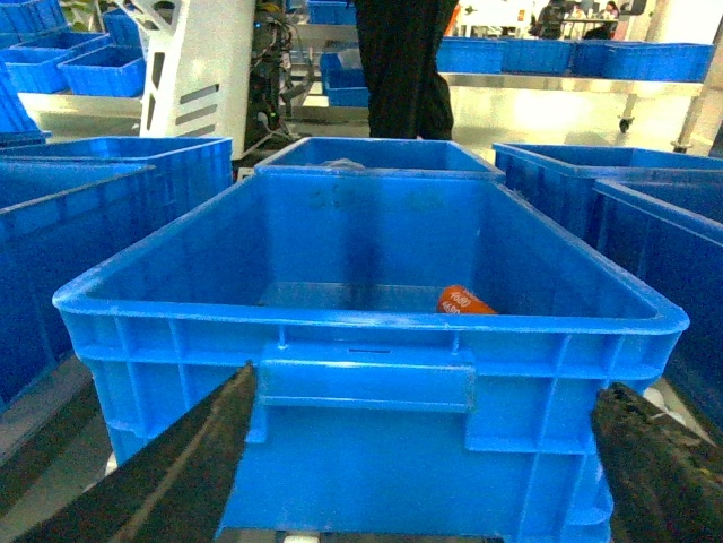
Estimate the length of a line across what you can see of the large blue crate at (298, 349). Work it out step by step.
Physical size ≈ 29.7 cm
Opposite edges: (72, 337), (662, 370)
Size in pixels = √((662 − 72)² + (370 − 337)²) = 591 px
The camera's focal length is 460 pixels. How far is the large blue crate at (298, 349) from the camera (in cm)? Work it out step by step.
Distance = focal length × physical size / size in pixels = 460 × 29.7 / 591 = 23.1 cm
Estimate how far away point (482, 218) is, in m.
0.602
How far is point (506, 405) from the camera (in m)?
0.234
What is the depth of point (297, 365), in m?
0.213
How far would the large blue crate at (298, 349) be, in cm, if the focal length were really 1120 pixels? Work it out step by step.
Distance = focal length × physical size / size in pixels = 1120 × 29.7 / 591 = 56.3 cm
